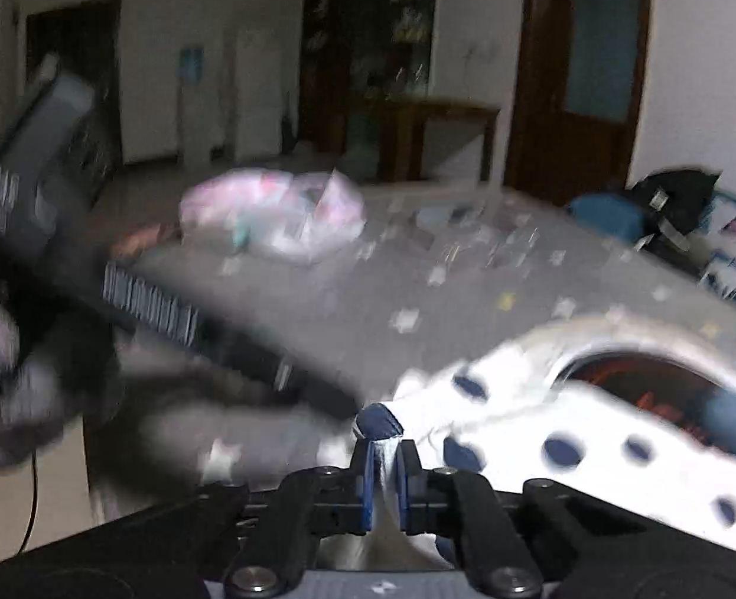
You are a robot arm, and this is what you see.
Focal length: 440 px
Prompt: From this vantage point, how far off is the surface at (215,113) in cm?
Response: 451.9cm

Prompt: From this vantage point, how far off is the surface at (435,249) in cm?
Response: 49.0cm

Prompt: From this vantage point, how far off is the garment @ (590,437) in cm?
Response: 16.8cm

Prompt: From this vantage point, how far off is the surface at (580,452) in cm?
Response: 16.1cm

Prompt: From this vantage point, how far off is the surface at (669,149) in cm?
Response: 177.7cm

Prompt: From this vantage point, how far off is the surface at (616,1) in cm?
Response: 191.2cm

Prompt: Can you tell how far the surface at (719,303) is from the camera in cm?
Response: 45.0cm

